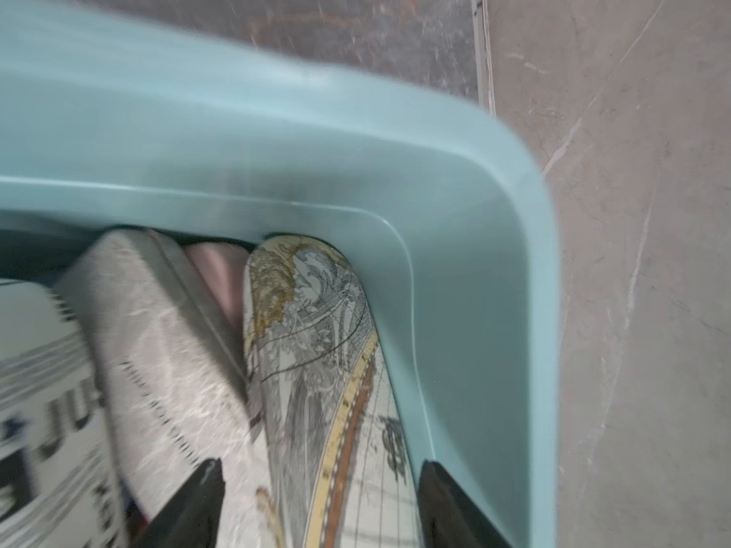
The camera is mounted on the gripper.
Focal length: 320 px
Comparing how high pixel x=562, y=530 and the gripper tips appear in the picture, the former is lower.
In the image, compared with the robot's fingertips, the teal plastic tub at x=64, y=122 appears higher.
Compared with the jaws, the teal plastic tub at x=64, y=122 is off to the left.
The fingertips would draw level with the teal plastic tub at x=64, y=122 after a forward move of 1.1 centimetres.
